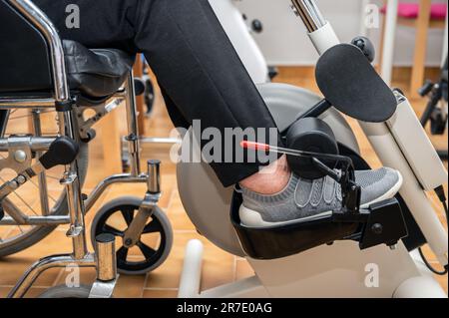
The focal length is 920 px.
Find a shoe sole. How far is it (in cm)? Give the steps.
Location: (257, 219)
Endpoints: (243, 223), (397, 191)
Span in the image = sqrt((397 - 243)^2 + (223 - 191)^2) = 157 px
Real span: about 27.3 cm
Depth = focal length * real span / span in the image = 920 * 27.3 / 157 = 160.0 cm
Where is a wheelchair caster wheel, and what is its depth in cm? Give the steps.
Location: (148, 239)
Endpoints: (103, 206), (163, 262)
Span in the image = sqrt((163 - 103)^2 + (262 - 206)^2) = 82 px
Real span: about 18.4 cm
Depth = focal length * real span / span in the image = 920 * 18.4 / 82 = 206.4 cm
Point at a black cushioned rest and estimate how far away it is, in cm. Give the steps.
Location: (354, 85)
Endpoints: (323, 54), (388, 118)
Span in the image = sqrt((388 - 323)^2 + (118 - 54)^2) = 91 px
Real span: about 15.2 cm
Depth = focal length * real span / span in the image = 920 * 15.2 / 91 = 153.7 cm
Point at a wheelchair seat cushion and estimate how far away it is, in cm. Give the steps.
Location: (96, 69)
Endpoints: (66, 63), (127, 75)
Span in the image = sqrt((127 - 66)^2 + (75 - 63)^2) = 62 px
Real span: about 10.8 cm
Depth = focal length * real span / span in the image = 920 * 10.8 / 62 = 160.3 cm
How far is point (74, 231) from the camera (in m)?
1.606
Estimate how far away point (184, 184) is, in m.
1.812
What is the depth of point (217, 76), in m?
1.526
